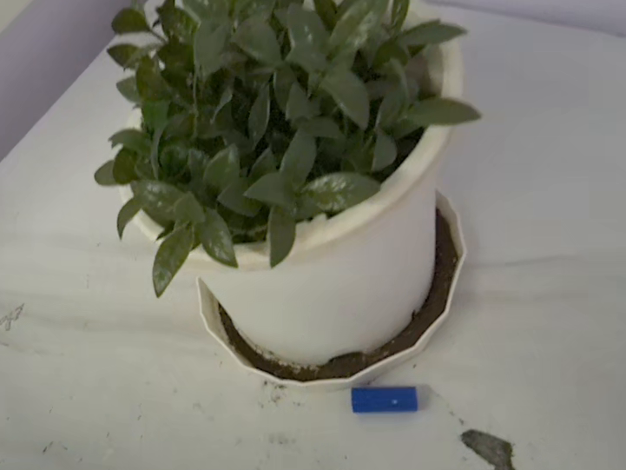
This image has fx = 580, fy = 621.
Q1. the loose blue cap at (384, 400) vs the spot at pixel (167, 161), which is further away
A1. The loose blue cap at (384, 400)

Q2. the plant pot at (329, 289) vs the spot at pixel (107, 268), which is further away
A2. The spot at pixel (107, 268)

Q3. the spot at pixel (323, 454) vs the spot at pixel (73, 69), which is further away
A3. The spot at pixel (73, 69)

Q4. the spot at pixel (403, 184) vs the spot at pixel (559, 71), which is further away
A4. The spot at pixel (559, 71)

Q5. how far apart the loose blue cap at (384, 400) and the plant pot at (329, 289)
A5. Approximately 8.2 cm

